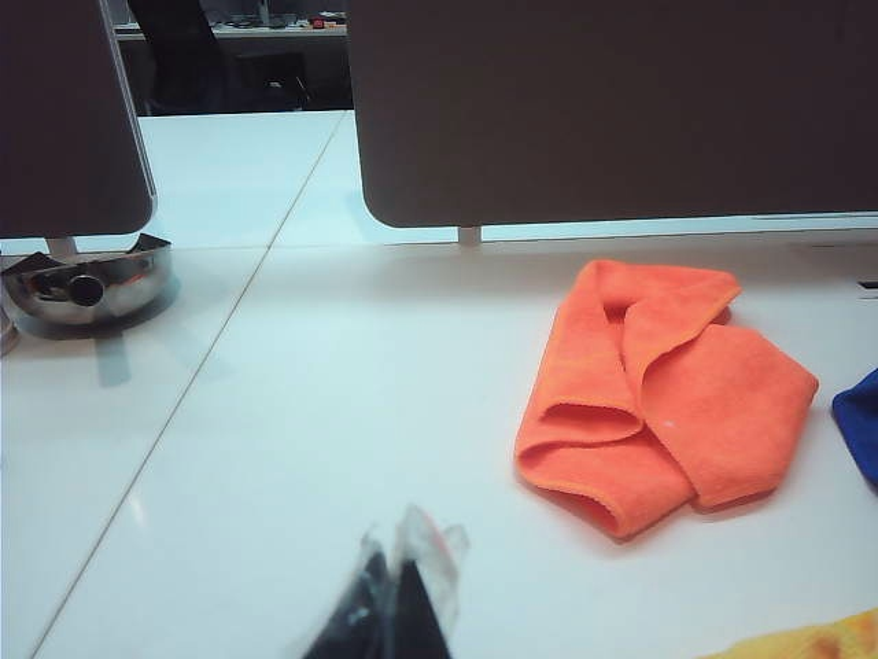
Is the gripper going to be short of the orange cloth at column 663, row 405 even after moving 6 in in the direction it points?
[A] No
[B] Yes
Answer:
B
State the lateral offset of the yellow cloth at column 852, row 637 with respect to the gripper tips.
[A] 5.7 in to the right
[B] 5.7 in to the left
Answer:
A
The gripper needs to line up with the orange cloth at column 663, row 405; what side-to-side move does that take?
[A] 5.1 in to the right
[B] 5.1 in to the left
Answer:
A
Along the gripper's forward direction, how far do the fingertips have left to the yellow cloth at column 852, row 637?
[A] 2.8 in
[B] 5.5 in
Answer:
A
